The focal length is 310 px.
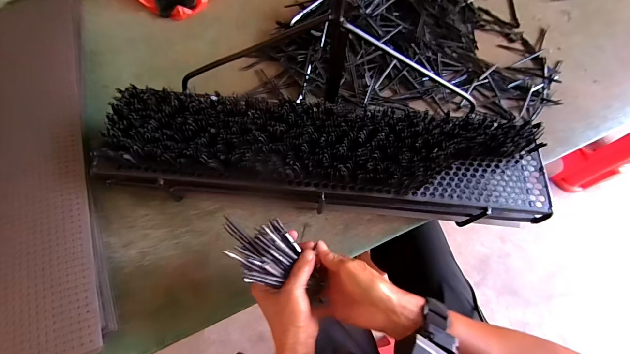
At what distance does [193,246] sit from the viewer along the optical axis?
44.8 centimetres

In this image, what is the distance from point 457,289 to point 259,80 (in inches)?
19.44

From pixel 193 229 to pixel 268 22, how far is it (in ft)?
1.388

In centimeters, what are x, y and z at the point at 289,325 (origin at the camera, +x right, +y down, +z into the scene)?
(-2.7, 15.5, 32.0)

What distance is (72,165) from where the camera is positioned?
0.452 meters

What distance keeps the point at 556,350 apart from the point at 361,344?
244mm

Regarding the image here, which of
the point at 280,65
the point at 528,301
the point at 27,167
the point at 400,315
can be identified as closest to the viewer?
the point at 400,315

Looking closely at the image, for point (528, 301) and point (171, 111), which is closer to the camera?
point (171, 111)

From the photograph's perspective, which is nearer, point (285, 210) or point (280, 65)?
point (285, 210)

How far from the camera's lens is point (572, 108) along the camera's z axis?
0.560 meters

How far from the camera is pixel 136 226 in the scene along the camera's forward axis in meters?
0.449

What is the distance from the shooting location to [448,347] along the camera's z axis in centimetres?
28.4

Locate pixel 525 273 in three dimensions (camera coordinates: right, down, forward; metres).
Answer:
(0.688, 0.318, 1.008)

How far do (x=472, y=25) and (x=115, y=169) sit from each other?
68.8cm

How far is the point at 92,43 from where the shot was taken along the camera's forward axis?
58.0 centimetres

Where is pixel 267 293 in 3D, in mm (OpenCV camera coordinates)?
(-53, 130, 345)

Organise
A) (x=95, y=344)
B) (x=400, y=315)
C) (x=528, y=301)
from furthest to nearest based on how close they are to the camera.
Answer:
(x=528, y=301)
(x=95, y=344)
(x=400, y=315)

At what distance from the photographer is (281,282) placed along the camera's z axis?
13.39 inches

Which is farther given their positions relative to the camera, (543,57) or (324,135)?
(543,57)

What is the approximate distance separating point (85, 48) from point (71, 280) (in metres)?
0.429

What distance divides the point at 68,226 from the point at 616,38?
1.002 m

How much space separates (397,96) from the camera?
0.557 metres

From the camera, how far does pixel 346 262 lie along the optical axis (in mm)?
342
